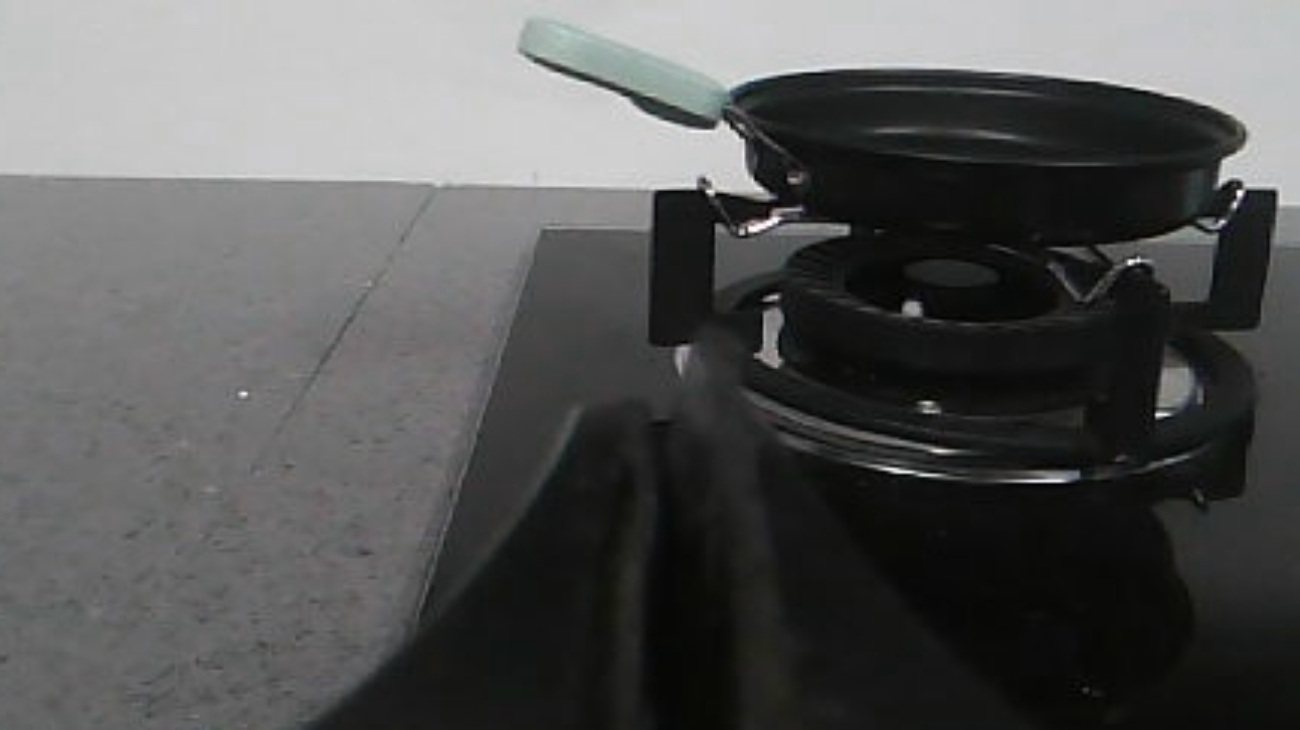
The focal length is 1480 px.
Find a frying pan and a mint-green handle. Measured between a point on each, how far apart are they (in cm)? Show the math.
Frying pan: at (972, 164), depth ≈ 39.0 cm
Mint-green handle: at (665, 88), depth ≈ 39.2 cm
Offset across the image ≈ 8.4 cm
Depth offset = 39.2 - 39.0 = 0.2 cm
Total distance = sqrt(offset across the image^2 + depth offset^2) = sqrt(8.4^2 + 0.2^2) = 8.4 cm
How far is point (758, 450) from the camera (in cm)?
11.2
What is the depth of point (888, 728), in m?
0.072
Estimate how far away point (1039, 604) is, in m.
0.346
